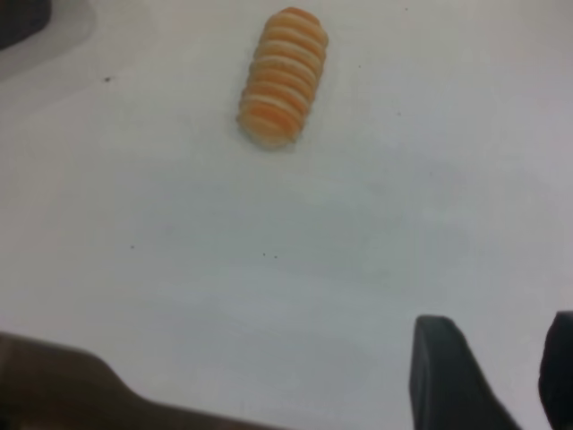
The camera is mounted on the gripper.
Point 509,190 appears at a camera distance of 49.8 centimetres.
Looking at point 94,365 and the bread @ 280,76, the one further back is the bread @ 280,76.
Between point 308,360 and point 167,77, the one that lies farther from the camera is point 167,77.
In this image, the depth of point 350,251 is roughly 46.0 centimetres.
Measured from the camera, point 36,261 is 43.4 centimetres away.
